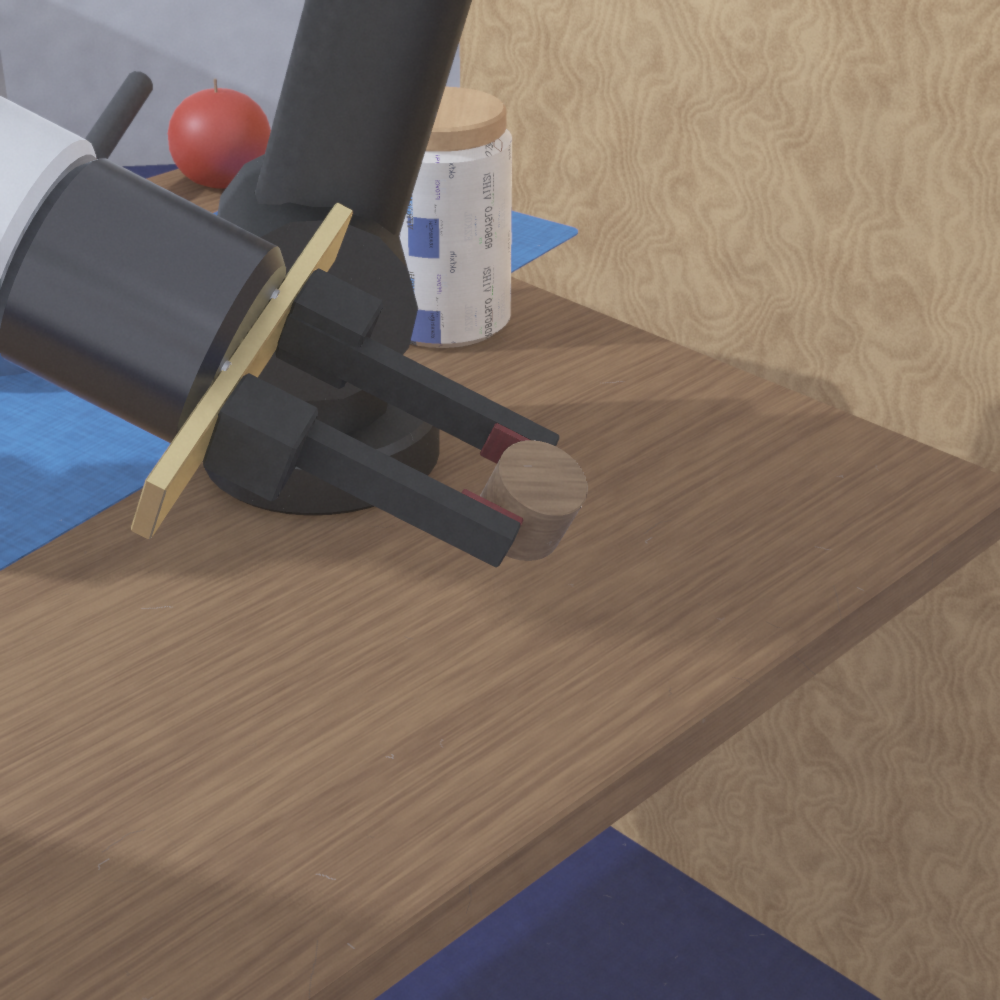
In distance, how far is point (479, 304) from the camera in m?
1.075

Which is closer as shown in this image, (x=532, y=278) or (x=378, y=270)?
(x=378, y=270)

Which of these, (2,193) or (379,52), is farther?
(379,52)

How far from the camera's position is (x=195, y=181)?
131.3cm

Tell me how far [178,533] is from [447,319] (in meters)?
0.255

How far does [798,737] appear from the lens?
157.9cm

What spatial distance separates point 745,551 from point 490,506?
43.9 cm

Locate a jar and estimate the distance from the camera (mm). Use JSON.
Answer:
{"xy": [462, 223], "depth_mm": 1041}

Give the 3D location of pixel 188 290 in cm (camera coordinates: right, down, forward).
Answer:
(-8.3, -5.6, 45.3)

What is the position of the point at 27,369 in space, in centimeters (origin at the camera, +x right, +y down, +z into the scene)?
(-13.2, -3.6, 47.5)

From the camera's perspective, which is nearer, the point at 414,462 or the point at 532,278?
the point at 414,462

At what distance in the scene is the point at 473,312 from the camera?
107.5 cm

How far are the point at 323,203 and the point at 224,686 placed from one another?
0.246m

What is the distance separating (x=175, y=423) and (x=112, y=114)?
883 mm

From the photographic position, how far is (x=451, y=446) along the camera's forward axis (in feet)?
3.225

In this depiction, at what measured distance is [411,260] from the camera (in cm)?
105.5

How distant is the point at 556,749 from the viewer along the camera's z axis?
0.753 m

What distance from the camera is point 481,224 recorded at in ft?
3.436
